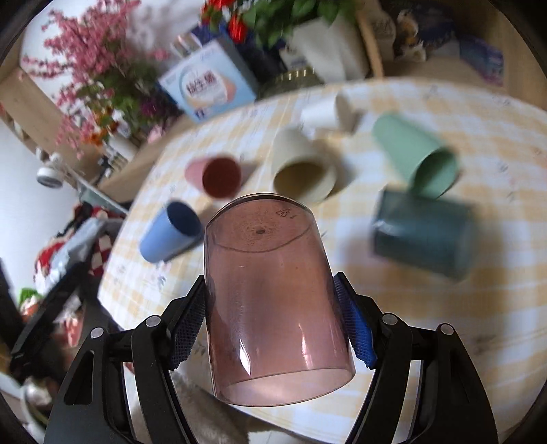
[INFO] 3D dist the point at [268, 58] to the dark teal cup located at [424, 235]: 69.7 cm
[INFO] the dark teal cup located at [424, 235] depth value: 12.5 cm
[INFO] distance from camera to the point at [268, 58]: 53.0 cm
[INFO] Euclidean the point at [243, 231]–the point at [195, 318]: 4.9 cm
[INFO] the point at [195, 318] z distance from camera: 8.7 cm
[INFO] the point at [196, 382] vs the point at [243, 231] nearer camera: the point at [243, 231]
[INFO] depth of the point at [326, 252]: 22.1 cm
